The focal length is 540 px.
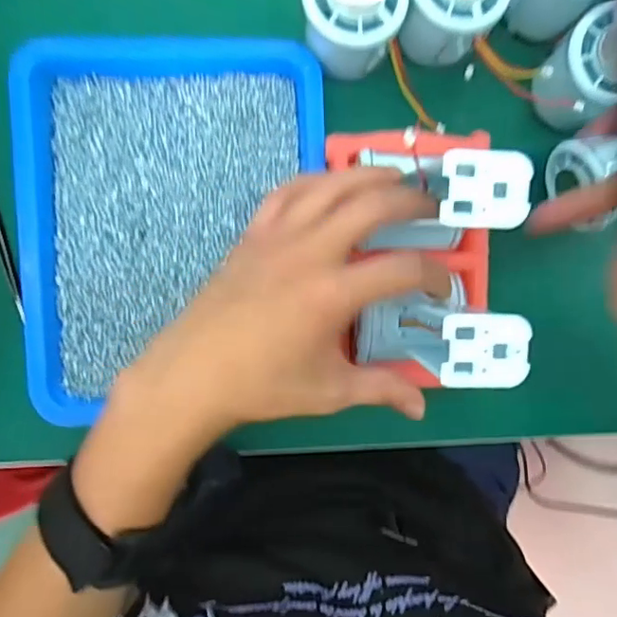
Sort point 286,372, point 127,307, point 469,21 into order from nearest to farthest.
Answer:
point 286,372 → point 469,21 → point 127,307

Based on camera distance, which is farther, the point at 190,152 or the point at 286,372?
the point at 190,152

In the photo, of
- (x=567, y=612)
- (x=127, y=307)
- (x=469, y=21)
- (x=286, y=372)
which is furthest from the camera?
(x=567, y=612)

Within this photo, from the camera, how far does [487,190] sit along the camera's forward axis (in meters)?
0.190

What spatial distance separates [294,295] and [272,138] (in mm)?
149

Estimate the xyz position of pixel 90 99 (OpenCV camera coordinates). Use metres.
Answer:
(-0.129, -0.124, 0.332)

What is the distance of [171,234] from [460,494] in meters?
0.287

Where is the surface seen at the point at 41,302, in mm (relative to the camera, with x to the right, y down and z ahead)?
(-152, -3, 320)

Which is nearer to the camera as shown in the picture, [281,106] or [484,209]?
[484,209]

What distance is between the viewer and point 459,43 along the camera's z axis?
12.22 inches

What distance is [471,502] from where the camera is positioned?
417 mm

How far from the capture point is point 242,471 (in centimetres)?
37.1

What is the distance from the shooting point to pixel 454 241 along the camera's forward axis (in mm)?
295

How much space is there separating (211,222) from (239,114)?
0.221 feet

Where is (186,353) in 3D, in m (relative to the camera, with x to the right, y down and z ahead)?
(-0.052, 0.020, 0.237)

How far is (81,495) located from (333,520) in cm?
19.1

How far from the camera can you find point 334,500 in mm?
382

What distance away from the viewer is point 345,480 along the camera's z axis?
0.388m

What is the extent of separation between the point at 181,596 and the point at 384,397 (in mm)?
172

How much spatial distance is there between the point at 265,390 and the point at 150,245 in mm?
148

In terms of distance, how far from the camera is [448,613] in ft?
0.900

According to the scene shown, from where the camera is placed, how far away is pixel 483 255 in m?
0.306
